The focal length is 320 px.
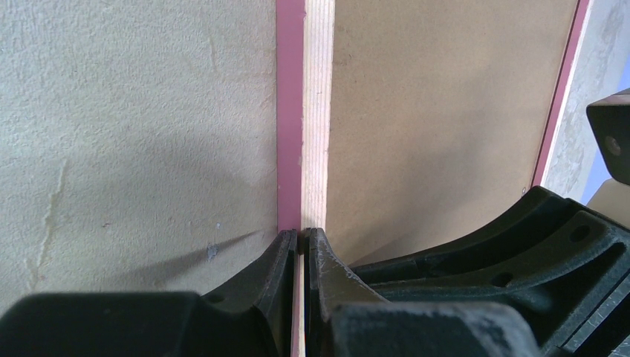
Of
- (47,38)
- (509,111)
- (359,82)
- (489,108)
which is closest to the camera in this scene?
(47,38)

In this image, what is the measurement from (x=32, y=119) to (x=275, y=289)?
88 millimetres

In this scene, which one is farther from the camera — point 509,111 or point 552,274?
point 509,111

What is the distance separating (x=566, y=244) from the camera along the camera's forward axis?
0.12m

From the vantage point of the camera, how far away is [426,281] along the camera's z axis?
0.485ft

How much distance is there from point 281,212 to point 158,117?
0.225ft

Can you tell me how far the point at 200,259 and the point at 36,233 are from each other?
0.06 m

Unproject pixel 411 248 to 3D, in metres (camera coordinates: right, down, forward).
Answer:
(0.071, 0.051, 0.246)

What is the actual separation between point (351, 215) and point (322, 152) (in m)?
0.06

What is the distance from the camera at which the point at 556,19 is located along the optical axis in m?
0.29

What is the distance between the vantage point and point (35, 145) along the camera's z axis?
0.315 feet

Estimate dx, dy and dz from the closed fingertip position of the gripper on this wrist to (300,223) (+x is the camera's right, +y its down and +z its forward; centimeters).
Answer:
(-0.1, -0.6, -0.3)

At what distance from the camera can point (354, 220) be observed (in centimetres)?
19.5

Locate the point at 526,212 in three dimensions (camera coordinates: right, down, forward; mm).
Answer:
(104, 15, 159)

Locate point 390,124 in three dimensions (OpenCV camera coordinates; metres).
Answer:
(0.043, -0.034, 0.193)

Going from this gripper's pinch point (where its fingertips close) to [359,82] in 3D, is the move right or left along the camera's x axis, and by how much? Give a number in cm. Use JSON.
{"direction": "right", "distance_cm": 2.9}

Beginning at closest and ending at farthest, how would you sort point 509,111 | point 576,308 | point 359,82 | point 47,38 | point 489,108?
1. point 47,38
2. point 576,308
3. point 359,82
4. point 489,108
5. point 509,111

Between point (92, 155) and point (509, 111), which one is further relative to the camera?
point (509, 111)

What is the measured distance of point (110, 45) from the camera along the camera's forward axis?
101 millimetres

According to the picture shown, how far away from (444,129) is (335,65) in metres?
0.12

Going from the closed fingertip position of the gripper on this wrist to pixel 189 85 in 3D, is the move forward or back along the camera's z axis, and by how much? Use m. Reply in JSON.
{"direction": "back", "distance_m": 0.030}

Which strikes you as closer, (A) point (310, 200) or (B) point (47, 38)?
(B) point (47, 38)

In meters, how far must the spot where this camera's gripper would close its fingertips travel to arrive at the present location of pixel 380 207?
0.08

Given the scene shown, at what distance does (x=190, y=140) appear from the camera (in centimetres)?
12.4

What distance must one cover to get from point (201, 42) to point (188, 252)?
85 millimetres

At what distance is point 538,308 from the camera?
0.410ft

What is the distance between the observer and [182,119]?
0.394 ft
